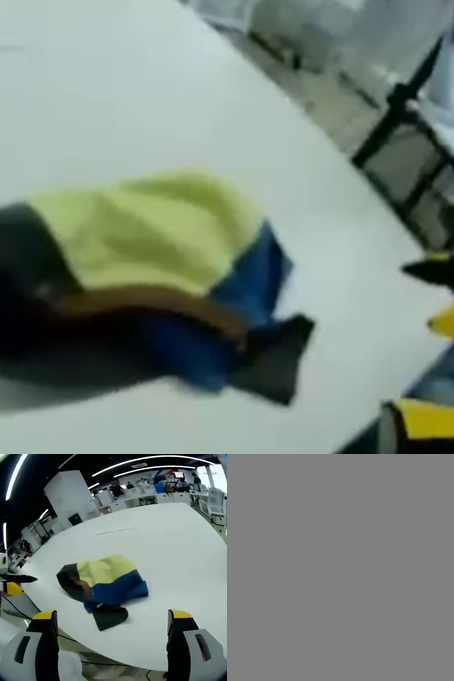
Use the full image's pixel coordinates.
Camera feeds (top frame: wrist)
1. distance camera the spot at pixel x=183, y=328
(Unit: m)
About 0.273m.
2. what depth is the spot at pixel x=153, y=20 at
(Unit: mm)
Its depth is about 795mm.
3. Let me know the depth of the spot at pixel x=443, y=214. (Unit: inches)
I'd estimate 81.1in.
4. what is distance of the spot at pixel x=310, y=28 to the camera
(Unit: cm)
The spot at pixel x=310, y=28 sits about 325.6cm away.
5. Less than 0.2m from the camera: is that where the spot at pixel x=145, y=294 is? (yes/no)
no
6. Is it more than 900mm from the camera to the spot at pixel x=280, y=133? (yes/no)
no
